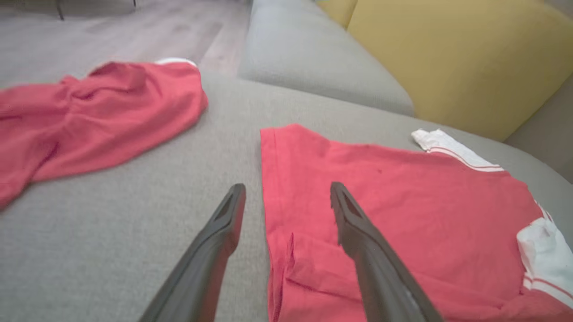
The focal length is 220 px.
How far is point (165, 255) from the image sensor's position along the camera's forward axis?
0.17 m

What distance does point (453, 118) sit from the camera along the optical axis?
0.66m

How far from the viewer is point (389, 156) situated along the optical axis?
12.07 inches

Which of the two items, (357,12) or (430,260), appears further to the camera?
(357,12)

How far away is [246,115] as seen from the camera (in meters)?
0.32

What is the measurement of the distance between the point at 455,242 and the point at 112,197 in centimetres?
34.9

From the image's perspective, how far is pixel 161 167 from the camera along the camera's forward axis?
0.721ft

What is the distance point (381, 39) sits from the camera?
3.317ft

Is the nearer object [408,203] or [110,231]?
[110,231]

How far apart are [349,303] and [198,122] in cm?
25.9

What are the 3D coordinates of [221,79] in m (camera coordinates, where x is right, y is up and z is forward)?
(-0.117, 0.164, 0.392)

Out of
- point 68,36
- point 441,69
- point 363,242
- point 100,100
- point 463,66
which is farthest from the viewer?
point 68,36

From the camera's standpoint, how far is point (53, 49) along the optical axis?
1018 millimetres

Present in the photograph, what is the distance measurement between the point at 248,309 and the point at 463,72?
0.79 meters

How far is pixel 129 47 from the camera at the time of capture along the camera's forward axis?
122.8cm

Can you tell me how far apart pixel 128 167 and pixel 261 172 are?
0.13 metres

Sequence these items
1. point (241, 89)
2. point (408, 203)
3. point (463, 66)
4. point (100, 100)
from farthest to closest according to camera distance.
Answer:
point (463, 66) > point (241, 89) > point (408, 203) > point (100, 100)

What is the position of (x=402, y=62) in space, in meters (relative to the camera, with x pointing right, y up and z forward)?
(0.457, 0.428, 0.849)

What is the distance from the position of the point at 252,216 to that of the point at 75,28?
6.074ft

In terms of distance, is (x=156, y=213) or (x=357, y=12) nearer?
(x=156, y=213)

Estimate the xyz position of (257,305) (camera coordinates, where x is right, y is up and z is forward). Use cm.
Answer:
(-2.2, -10.2, 16.3)

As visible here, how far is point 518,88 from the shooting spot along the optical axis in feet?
1.88

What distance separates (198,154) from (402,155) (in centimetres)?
27.3
